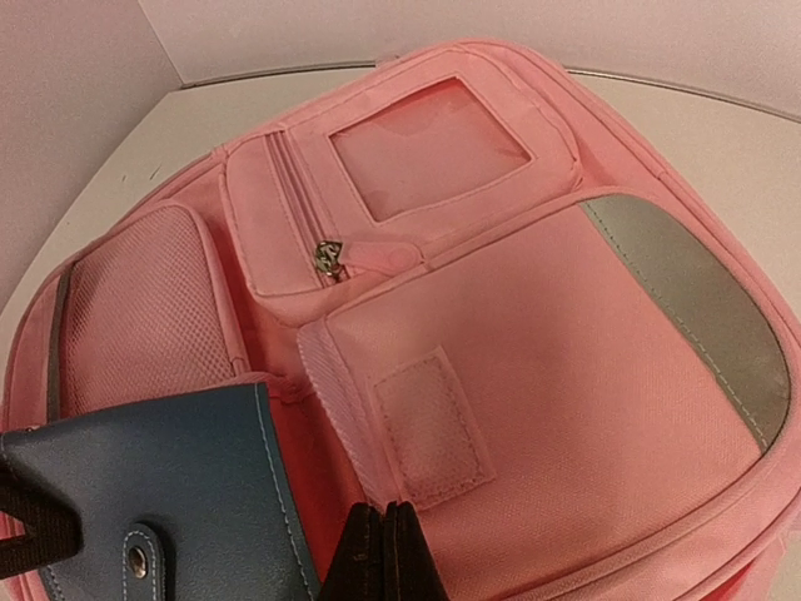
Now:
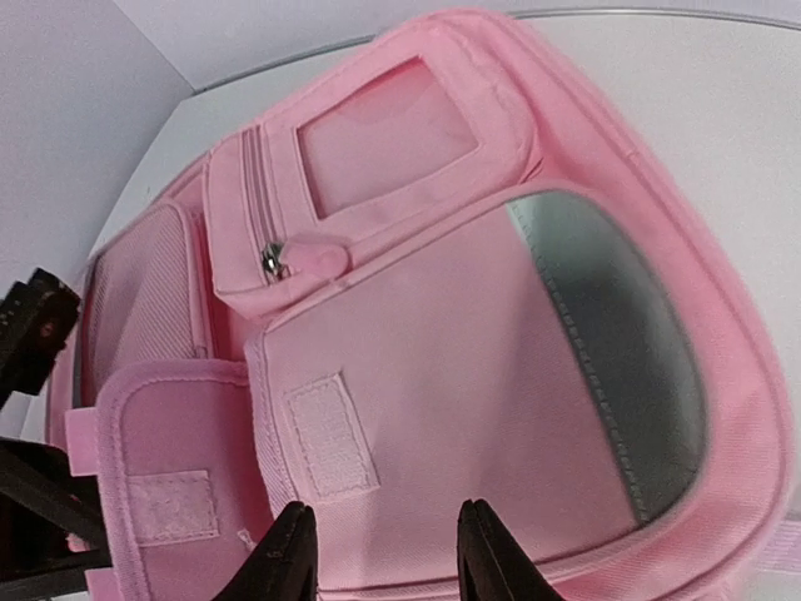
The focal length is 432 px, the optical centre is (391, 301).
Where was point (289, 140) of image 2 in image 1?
[324, 146]
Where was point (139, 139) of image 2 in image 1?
[121, 122]
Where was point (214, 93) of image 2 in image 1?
[207, 89]
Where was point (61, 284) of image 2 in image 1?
moved
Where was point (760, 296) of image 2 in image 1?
hidden
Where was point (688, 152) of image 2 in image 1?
hidden
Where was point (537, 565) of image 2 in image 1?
on the gripper
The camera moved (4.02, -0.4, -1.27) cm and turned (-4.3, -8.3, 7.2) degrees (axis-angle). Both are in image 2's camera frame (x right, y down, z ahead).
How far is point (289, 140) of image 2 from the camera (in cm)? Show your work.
In image 1: (324, 146)
Lens distortion: too large to triangulate
Depth: about 20.7 cm
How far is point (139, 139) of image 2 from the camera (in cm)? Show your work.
In image 1: (121, 122)
Lens distortion: too large to triangulate
Depth: about 58.3 cm
